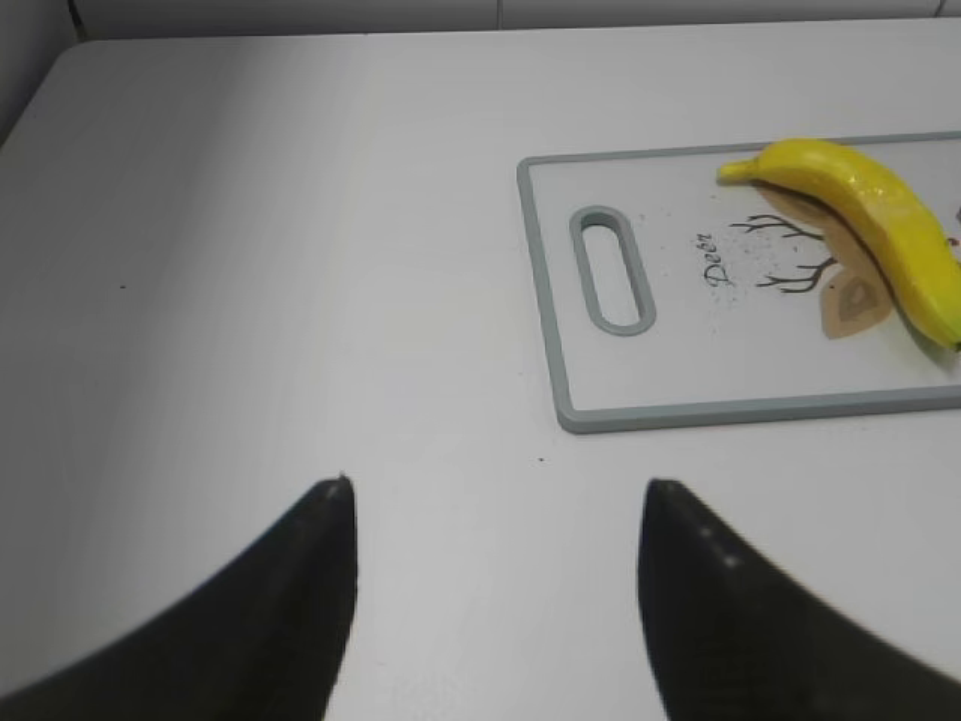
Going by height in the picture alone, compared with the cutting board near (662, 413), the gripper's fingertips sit lower.
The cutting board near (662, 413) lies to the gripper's right.
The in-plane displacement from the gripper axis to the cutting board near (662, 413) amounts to 9.1 cm right and 10.2 cm down.
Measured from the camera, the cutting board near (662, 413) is 39.2 cm away.
